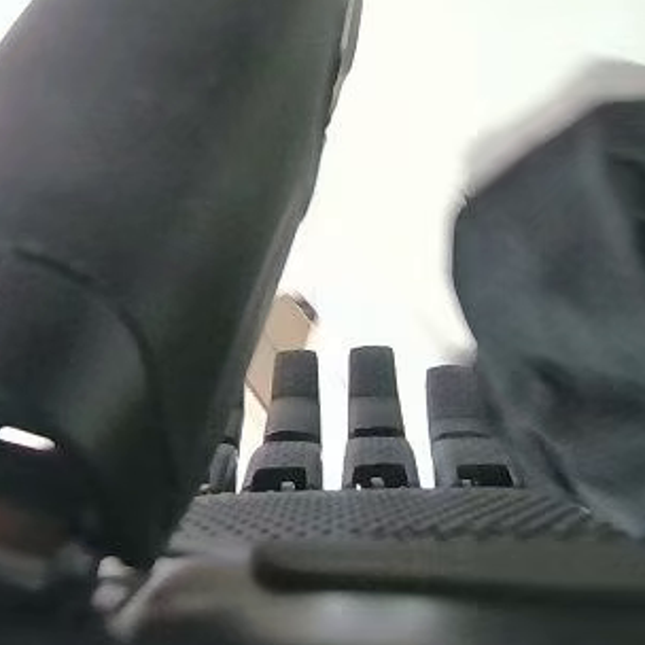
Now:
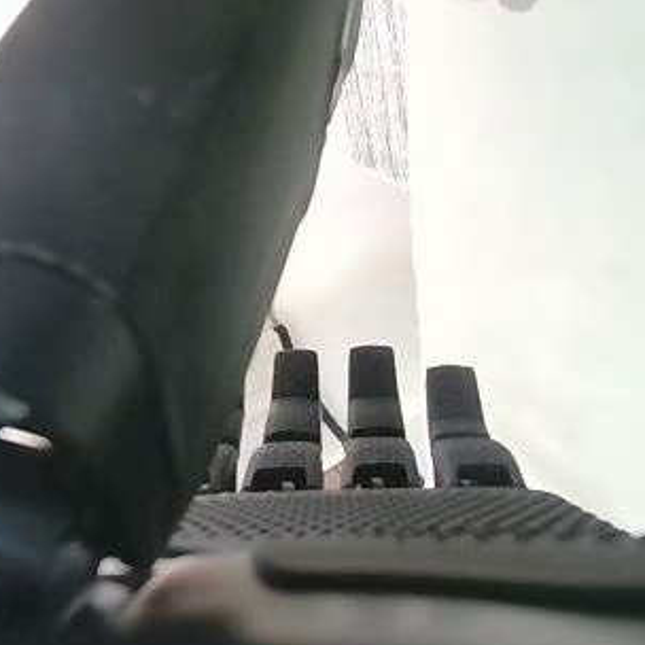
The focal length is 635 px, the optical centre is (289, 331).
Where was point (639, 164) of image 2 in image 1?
[509, 38]
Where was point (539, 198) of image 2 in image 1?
[431, 60]
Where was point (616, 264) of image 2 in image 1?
[482, 130]
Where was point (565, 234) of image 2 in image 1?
[447, 98]
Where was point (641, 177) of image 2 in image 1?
[509, 50]
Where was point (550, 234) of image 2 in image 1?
[435, 96]
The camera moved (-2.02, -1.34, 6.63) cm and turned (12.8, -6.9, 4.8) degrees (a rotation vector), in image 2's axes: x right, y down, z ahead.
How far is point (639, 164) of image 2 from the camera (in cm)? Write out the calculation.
Same point in image 1: (509, 38)
Lens distortion: small
Corrected for the turn = (509, 38) rotated by (-12.8, 6.9, -4.8) degrees = (559, 168)
Disparity in x = 559 - 639 = -80 px
Pixels from centre = 559 - 289 = 270 px
Depth = (focal length · move right - pixels from centre · move ahead) / disparity = (635 · (-2.02) - 270 · 6.63) / (-80) = (-1282.7 - 1790.1) / (-80) = -3072.8 / (-80) = 38.4 cm
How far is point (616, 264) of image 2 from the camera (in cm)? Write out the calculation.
Same point in image 1: (482, 130)
Lens distortion: small
Corrected for the turn = (482, 130) rotated by (-12.8, 6.9, -4.8) degrees = (546, 255)
Disparity in x = 546 - 616 = -70 px
Pixels from centre = 546 - 289 = 257 px
Depth = (focal length · move right - pixels from centre · move ahead) / disparity = (635 · (-2.02) - 257 · 6.63) / (-70) = (-1282.7 - 1703.91) / (-70) = -2986.61 / (-70) = 42.7 cm
